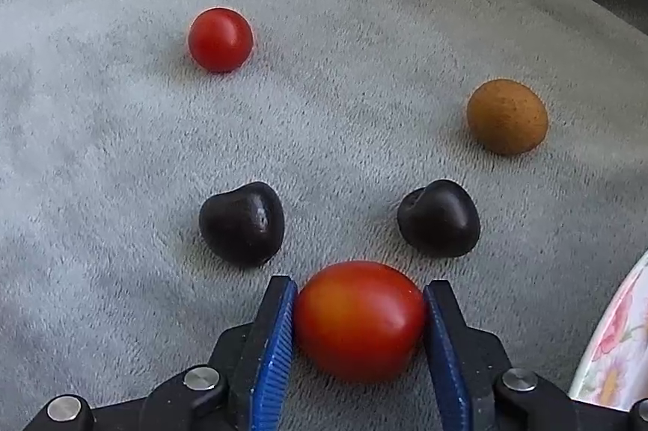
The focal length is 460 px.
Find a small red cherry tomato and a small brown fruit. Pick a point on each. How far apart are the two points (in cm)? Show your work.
Small red cherry tomato: pixel (220, 33), depth ≈ 16.0 cm
Small brown fruit: pixel (506, 116), depth ≈ 14.1 cm
Offset in the image plane ≈ 10.4 cm
Depth offset = 16.0 - 14.1 = 1.9 cm
Distance = √(offset in the image plane² + depth offset²) = √(10.4² + 1.9²) = 10.6 cm
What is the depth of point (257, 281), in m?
0.130
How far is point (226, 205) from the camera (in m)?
0.125
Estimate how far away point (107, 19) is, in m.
0.184
